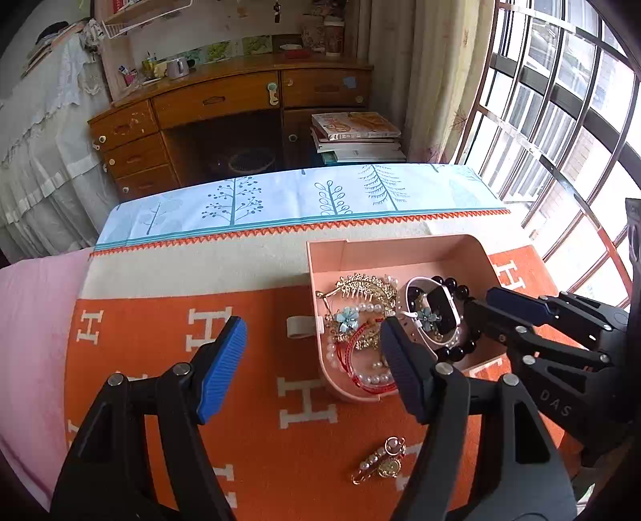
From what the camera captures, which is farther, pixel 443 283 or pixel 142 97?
pixel 142 97

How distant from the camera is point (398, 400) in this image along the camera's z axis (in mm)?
174

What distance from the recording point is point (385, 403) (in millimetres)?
173

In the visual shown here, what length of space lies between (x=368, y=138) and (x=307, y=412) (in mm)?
757

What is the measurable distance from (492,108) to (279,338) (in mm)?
910

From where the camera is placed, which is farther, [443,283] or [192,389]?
[443,283]

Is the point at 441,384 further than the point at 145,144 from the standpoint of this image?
No

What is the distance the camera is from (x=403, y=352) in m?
0.085

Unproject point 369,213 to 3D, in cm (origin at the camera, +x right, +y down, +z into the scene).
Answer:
(7.0, -5.0, 30.8)

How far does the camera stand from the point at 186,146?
3.374 feet

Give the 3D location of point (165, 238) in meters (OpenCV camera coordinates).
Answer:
(-0.196, -0.019, 0.282)

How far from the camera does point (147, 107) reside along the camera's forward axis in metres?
0.708

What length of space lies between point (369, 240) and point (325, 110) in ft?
2.919

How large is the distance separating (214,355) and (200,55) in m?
1.659

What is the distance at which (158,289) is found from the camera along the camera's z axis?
0.236 m

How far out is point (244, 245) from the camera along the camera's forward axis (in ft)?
0.901

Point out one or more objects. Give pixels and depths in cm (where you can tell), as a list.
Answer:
- pearl brooch (381, 461)
- orange blanket (160, 321): 21.4 cm

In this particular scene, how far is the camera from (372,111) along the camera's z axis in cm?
90.2
